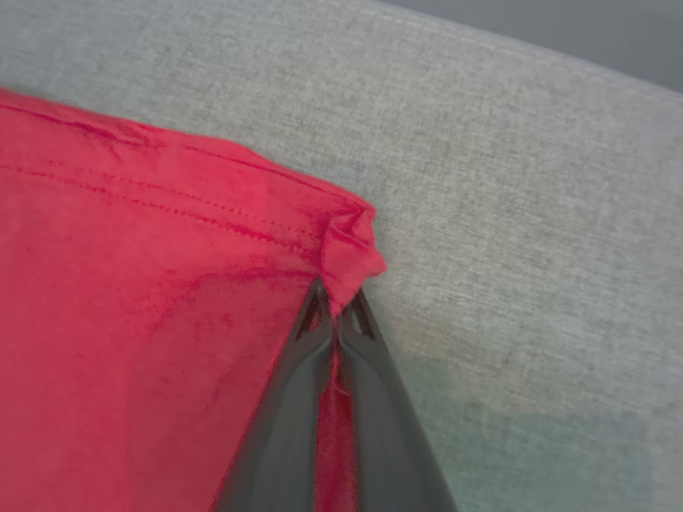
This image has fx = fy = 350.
(1) Can you tell how far the point at column 616, row 276 is from the camera?
Solution: ~11.7 centimetres.
(2) Where along the depth axis is the point at column 510, row 75, counting from the camera?
Solution: ~13.3 centimetres.
(3) the camera and the point at column 236, row 84 less than 5 centimetres apart?
Solution: Nope.
(4) Judge whether the point at column 405, row 232 lies more than 19 centimetres away from the camera.
Solution: Nope.
(5) Please determine how far apart the point at column 665, row 489 and the point at column 432, row 163 are.
Solution: ~12.2 centimetres.
(6) Depth to the point at column 432, row 163, please.
Solution: ~12.2 centimetres.
